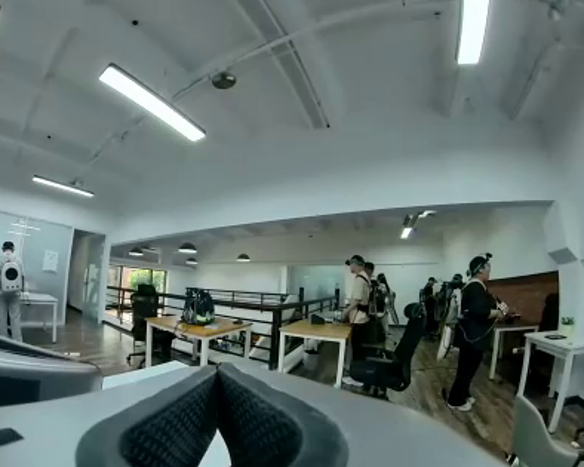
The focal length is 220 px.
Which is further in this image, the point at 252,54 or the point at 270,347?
the point at 270,347

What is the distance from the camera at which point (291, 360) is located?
2.91 meters

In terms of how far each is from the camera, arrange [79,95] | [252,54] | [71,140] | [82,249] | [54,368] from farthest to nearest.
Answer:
[82,249] → [71,140] → [79,95] → [252,54] → [54,368]

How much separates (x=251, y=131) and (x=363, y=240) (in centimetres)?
364.1

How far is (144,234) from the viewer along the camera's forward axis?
12.896 ft

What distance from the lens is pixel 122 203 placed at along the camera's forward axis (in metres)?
4.43

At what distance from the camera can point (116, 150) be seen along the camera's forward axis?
10.288ft

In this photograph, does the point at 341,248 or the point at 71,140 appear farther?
the point at 341,248

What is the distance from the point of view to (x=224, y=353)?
312.0 centimetres

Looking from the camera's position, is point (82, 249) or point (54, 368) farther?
point (82, 249)

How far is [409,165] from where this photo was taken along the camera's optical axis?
2.69 metres

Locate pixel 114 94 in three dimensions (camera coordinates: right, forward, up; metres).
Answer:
(-2.166, 2.107, 1.960)

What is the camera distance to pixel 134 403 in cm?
4.7

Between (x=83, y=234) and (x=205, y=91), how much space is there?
16.218 feet

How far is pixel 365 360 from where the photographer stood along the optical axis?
212.8cm

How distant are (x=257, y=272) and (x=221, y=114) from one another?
335.6cm

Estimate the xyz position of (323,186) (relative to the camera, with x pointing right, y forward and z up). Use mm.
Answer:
(420, 2981, 610)

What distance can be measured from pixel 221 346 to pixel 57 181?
13.531 ft

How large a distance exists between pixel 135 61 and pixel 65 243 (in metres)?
4.31

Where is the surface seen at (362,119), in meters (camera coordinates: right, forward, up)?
(0.999, 2.983, 1.520)

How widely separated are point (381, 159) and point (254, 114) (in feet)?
5.81

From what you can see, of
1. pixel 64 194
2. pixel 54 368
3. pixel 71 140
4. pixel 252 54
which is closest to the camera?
pixel 54 368

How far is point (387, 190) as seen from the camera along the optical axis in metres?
2.72
